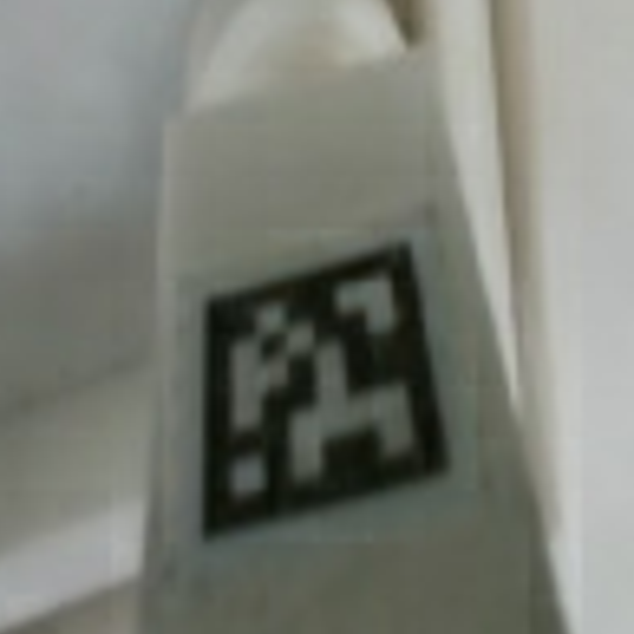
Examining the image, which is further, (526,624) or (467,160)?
(467,160)

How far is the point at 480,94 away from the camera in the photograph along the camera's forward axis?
14.0 cm

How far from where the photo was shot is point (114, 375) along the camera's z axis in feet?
0.549

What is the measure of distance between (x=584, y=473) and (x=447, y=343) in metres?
0.065

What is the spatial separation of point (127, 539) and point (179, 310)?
51 mm

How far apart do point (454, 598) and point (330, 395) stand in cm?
1.8

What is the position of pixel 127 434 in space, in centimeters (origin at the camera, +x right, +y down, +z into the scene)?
(-2.9, 1.0, 15.6)

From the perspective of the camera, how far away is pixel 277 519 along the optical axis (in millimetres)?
83

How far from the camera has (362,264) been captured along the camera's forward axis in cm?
9.9

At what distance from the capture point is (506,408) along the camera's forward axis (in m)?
0.086

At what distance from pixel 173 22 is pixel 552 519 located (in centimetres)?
7.0

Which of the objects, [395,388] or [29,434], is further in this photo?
[29,434]

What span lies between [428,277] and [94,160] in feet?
0.256

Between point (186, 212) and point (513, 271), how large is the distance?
0.057 meters

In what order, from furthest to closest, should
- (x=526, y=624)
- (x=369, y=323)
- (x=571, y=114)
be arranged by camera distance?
(x=571, y=114), (x=369, y=323), (x=526, y=624)

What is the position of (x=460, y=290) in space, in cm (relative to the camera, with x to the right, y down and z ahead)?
(1.3, -0.1, 9.5)

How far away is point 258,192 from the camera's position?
10.8cm

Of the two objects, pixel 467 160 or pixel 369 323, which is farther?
pixel 467 160

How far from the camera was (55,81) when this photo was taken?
157mm

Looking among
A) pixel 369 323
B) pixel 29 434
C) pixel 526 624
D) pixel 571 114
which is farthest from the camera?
pixel 29 434

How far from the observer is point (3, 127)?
157 mm

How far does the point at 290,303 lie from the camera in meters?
0.098

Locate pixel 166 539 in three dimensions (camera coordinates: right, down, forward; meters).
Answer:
(-0.012, 0.010, 0.084)
